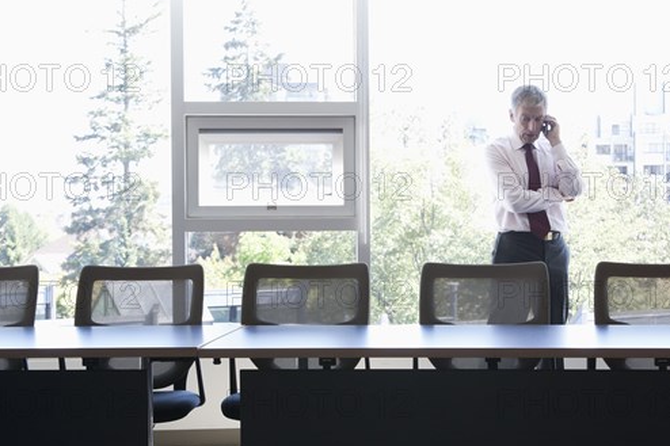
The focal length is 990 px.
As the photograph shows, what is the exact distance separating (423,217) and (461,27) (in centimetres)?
110

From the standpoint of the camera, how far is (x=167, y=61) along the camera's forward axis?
568 centimetres

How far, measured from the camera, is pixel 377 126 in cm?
568

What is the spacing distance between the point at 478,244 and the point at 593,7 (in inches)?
59.0

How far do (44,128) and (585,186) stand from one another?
3.08m

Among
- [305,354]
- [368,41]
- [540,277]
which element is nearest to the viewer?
[305,354]

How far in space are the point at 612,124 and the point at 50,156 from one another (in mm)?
3208

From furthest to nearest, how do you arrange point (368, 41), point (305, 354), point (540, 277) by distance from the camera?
point (368, 41), point (540, 277), point (305, 354)

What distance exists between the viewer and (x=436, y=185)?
5.64 m

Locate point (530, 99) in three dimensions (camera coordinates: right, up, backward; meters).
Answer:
(0.98, 0.62, -4.93)

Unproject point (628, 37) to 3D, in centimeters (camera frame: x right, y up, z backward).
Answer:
(167, 105, -559)

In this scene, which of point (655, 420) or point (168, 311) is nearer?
point (655, 420)

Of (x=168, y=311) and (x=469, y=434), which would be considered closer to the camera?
(x=469, y=434)

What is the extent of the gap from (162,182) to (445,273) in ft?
7.04

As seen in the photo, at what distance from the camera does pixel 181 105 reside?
18.4ft

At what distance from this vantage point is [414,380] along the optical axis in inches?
128

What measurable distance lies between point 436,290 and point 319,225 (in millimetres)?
1575

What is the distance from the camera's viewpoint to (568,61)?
5.59 meters

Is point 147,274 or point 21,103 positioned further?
point 21,103

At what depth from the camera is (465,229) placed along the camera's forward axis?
222 inches

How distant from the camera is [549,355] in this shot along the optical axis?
306cm

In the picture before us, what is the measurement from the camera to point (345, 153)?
564cm

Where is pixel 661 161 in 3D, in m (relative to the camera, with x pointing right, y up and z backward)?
(1.86, 0.35, -5.62)
